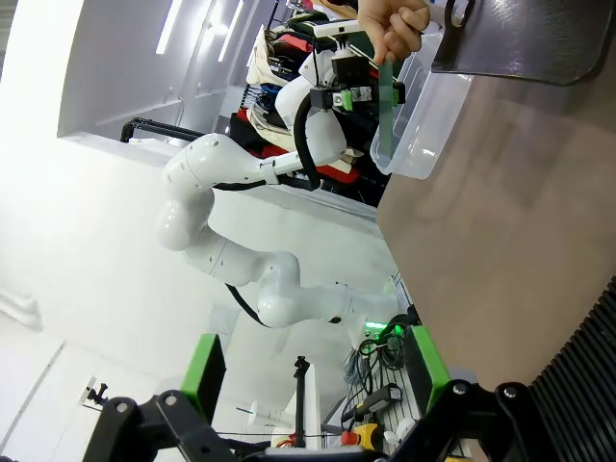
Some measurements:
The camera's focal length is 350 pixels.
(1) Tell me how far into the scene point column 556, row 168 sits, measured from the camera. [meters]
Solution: approximately 0.355 meters
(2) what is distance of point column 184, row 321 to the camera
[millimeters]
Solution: approximately 2234 millimeters
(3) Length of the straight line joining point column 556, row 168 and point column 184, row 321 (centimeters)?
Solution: approximately 231.1 centimeters
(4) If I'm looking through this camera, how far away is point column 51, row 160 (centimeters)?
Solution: approximately 173.3 centimeters
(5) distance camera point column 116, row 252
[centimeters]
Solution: approximately 201.5 centimeters
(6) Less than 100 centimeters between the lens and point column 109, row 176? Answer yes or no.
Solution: no
